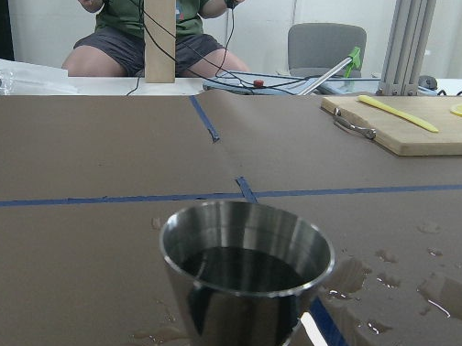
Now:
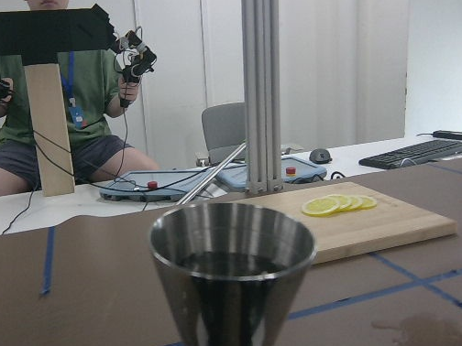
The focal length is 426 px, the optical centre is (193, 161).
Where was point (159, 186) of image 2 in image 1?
[265, 85]
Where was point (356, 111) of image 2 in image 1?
[452, 50]
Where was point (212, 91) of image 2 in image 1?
[301, 8]
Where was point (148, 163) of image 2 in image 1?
[241, 66]
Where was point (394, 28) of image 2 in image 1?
out of view
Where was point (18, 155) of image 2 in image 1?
[117, 41]
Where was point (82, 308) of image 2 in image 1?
[259, 154]
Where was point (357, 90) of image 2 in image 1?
[460, 27]
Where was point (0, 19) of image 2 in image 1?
out of view
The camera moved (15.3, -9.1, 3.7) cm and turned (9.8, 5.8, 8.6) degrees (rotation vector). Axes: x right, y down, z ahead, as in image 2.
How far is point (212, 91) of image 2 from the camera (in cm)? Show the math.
Same point in image 1: (301, 8)
Lens distortion: small
Corrected for the turn = (301, 8) rotated by (-9.8, -5.8, -8.6) degrees = (235, 78)
Parallax in x = 235 − 212 = 23 px
Pixels from centre = 235 − 193 = 42 px
Depth = (focal length × move right − pixels from centre × move ahead) ÷ parallax = (426 × 15.3 − 42 × 3.7) ÷ 23 = (6517.8 − 155.4) ÷ 23 = 6362.4 ÷ 23 = 276.6 cm
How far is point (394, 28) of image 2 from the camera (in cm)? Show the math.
Same point in image 1: out of view, so can't triangulate
Depth ≈ 240.4 cm
